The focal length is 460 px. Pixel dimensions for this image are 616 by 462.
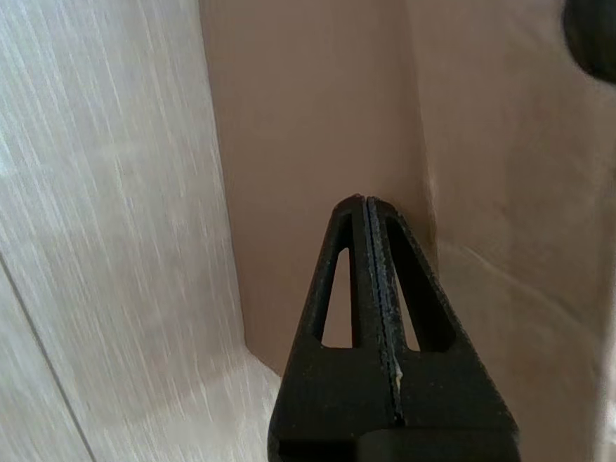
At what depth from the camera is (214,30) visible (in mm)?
160

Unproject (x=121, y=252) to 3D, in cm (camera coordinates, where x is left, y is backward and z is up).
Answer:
(7.0, -17.3, -0.8)

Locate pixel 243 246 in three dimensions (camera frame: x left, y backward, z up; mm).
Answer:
(28, -196, -7)

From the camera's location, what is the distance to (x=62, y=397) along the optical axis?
17.6 cm

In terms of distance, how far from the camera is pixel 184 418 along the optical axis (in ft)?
0.707

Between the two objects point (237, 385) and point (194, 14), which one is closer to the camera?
point (194, 14)

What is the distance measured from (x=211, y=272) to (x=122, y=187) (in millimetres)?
54

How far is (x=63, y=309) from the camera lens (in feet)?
0.546

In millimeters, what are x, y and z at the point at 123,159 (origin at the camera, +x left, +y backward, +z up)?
(65, -164, 25)

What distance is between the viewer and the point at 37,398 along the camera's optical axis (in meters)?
0.170

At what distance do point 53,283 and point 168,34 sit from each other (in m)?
0.096

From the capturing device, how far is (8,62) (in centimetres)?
13.5

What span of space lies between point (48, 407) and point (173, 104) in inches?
4.85

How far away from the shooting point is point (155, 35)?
15.7cm

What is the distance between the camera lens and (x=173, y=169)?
176 mm

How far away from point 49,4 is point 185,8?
0.140ft

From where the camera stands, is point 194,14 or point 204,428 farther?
point 204,428

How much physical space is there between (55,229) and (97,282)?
0.084 ft

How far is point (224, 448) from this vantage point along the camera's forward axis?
0.237 metres

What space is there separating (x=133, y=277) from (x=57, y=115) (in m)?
0.065
